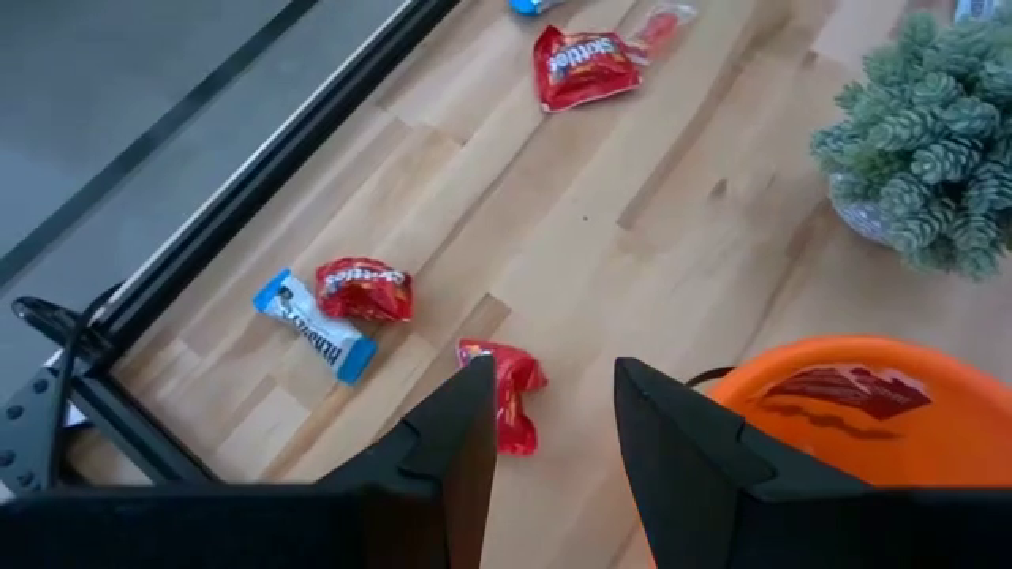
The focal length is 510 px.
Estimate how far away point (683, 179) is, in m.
0.379
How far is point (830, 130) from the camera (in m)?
0.316
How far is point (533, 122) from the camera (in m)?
0.403
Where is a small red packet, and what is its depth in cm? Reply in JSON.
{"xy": [509, 394], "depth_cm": 30.9}
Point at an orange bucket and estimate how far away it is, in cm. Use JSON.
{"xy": [856, 413], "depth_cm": 24.9}
